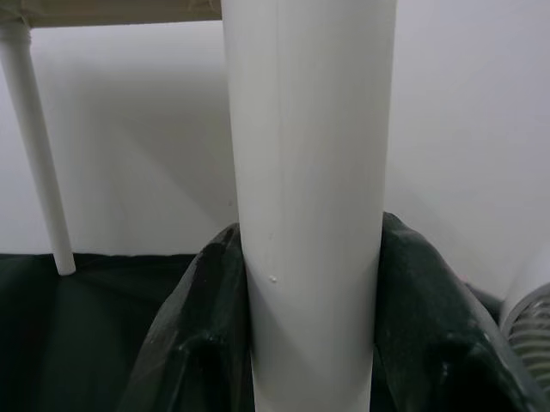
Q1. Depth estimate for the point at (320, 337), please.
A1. About 7.3 centimetres.

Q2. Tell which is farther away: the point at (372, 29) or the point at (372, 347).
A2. The point at (372, 347).

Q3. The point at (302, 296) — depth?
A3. About 7.1 centimetres.

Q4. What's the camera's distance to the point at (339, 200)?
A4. About 6.6 centimetres.

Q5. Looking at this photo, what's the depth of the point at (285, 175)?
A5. About 6.6 centimetres.

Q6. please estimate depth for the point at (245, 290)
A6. About 7.6 centimetres.

